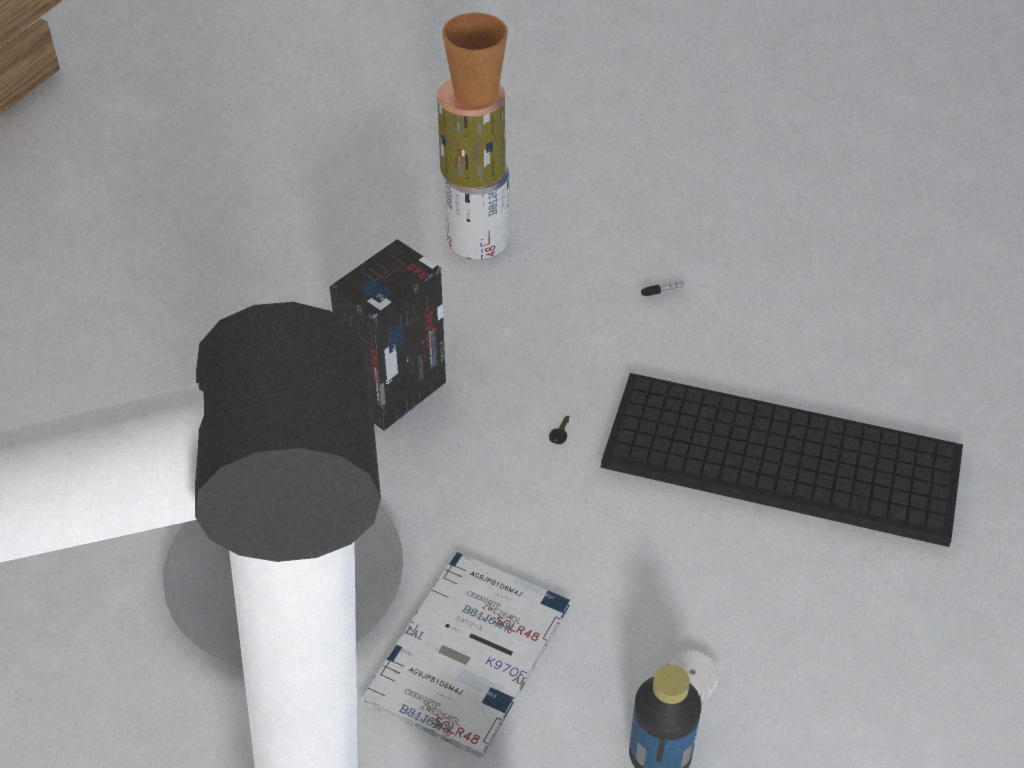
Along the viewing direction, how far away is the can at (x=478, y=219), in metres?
1.74 meters
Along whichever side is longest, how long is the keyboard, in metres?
0.36 meters
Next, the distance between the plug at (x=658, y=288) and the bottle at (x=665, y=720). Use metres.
0.61 meters
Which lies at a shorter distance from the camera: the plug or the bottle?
the bottle
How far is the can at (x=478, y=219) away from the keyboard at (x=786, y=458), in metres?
0.45 meters
